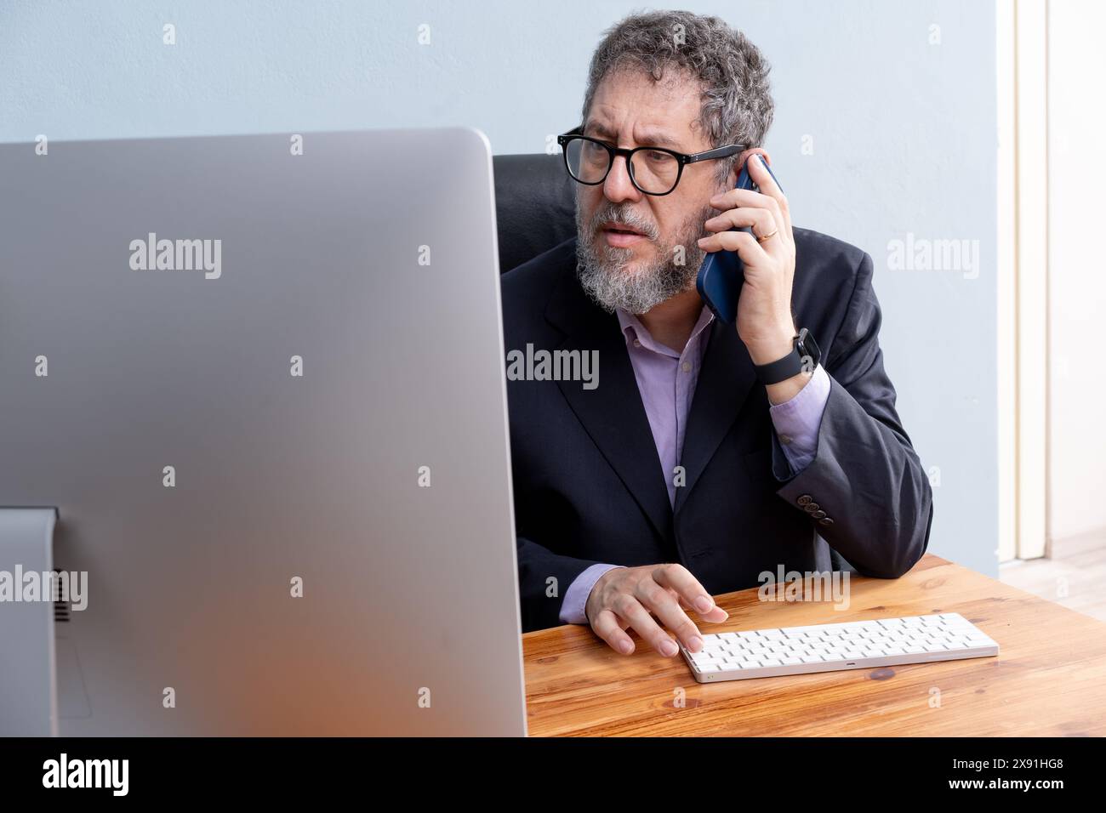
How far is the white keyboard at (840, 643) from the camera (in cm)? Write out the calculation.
Edge pixels: (686, 663), (988, 635)
Physical span ≈ 28.8 cm
Span in the image = √((988 − 686)² + (663 − 635)²) = 303 px
Focal length ≈ 940 px
Distance from the camera = focal length × physical span ÷ span in the image = 940 × 28.8 ÷ 303 = 89.3 cm
